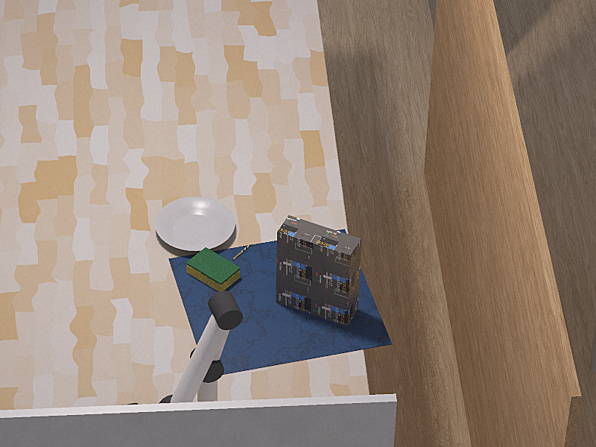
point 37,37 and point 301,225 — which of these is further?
point 37,37

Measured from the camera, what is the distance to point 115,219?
5.315 m

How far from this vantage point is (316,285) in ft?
16.518

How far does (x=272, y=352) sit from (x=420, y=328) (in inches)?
51.07

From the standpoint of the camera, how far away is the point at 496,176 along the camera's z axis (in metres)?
5.366

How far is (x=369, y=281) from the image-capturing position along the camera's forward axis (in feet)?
20.938

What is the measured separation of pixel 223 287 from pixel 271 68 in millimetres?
798

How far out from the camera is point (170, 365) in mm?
4981

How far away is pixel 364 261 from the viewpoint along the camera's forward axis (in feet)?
21.129

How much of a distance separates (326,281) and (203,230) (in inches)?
15.95

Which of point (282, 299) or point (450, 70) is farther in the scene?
point (450, 70)

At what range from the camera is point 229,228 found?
5273mm

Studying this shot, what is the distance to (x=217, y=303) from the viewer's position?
4.615m

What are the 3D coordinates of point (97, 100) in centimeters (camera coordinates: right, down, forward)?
(-48.5, -29.9, 562.6)

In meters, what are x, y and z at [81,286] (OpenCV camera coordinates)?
(-0.481, 0.140, 5.153)

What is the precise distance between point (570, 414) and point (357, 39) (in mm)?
2794

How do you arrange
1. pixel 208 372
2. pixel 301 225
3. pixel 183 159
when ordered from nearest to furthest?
pixel 208 372 < pixel 301 225 < pixel 183 159
